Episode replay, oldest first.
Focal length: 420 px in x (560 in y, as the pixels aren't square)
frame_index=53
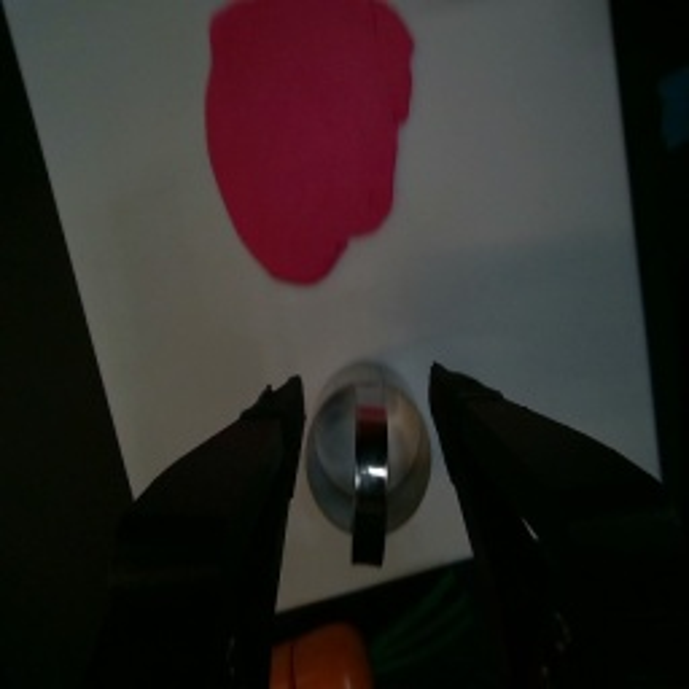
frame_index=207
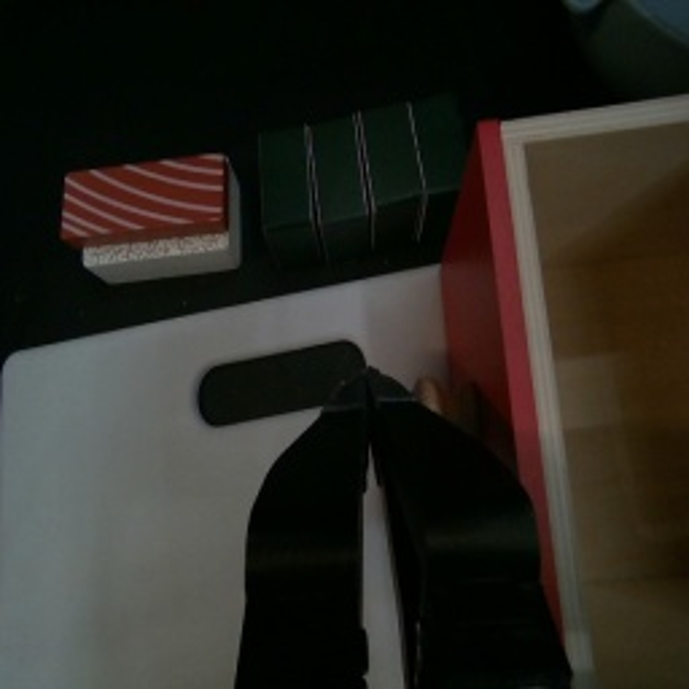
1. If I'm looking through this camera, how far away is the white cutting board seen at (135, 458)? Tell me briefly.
Roughly 18.6 cm.
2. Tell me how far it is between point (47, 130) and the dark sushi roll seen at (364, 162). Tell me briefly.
Roughly 17.9 cm in a straight line.
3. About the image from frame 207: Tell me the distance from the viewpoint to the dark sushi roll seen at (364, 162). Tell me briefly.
About 17.1 cm from the camera.
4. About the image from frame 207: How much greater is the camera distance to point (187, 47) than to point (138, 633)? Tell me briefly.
5.5 cm.
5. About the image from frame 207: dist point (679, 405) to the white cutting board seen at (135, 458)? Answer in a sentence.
They're about 23.0 cm apart.
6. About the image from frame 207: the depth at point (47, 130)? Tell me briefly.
Somewhere near 22.5 cm.
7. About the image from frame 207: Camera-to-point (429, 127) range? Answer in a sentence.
The depth is 17.1 cm.
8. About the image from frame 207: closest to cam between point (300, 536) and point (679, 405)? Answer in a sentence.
Pretty sure it's point (300, 536).
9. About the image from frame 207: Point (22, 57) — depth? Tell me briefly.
Somewhere near 23.5 cm.
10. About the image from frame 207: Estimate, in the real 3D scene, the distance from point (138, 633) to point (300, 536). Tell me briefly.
Around 14.2 cm, point to point.
